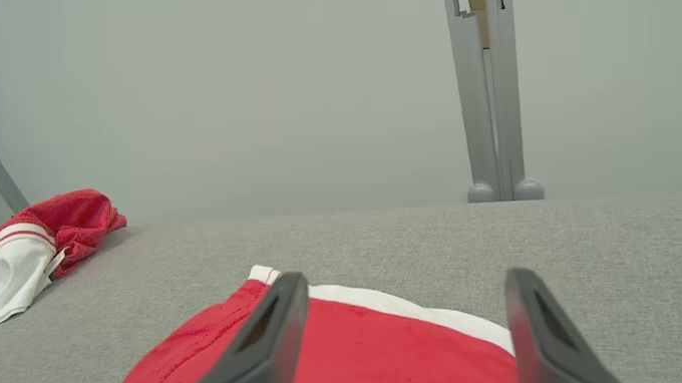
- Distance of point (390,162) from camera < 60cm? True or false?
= False.
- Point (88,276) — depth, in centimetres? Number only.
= 48.1
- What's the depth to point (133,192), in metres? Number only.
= 0.992
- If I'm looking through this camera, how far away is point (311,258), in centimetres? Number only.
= 39.3
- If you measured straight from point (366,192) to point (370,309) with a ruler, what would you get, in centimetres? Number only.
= 55.7
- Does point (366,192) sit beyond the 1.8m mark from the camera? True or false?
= False.
